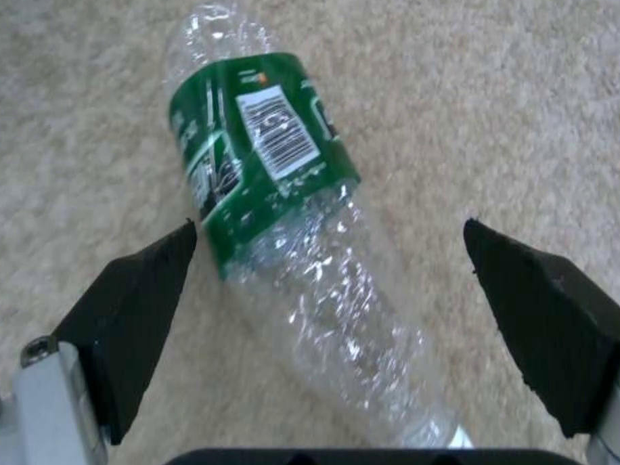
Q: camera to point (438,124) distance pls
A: ~200 millimetres.
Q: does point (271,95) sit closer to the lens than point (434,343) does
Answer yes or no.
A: Yes.
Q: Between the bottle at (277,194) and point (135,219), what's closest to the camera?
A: The bottle at (277,194).
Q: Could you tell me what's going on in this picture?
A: A clear, crinkled plastic bottle with a green label lies on a beige speckled surface between two dark gripper fingers.
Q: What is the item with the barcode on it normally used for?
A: Holding drinks
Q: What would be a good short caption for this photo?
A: Plastic bottle between gripper fingers
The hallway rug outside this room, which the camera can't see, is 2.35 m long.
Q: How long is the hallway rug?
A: 2.35 m
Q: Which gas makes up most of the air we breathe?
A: Nitrogen
